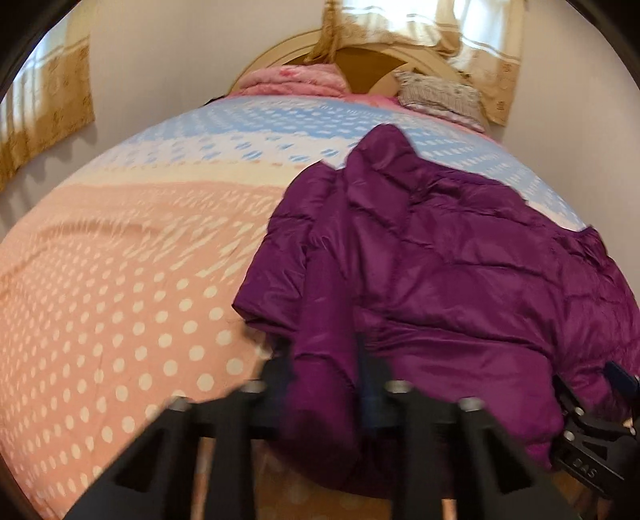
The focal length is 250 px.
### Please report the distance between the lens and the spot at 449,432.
approximately 0.060 m

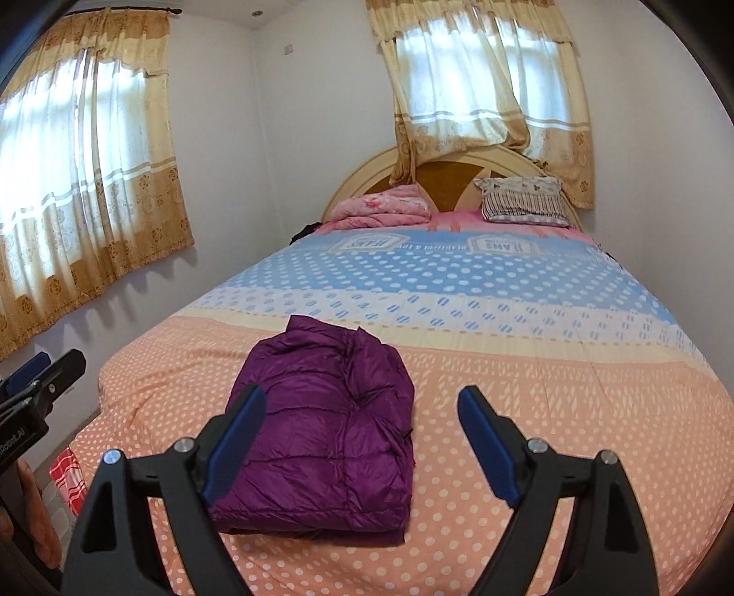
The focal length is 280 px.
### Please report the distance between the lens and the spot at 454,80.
approximately 1.264 m

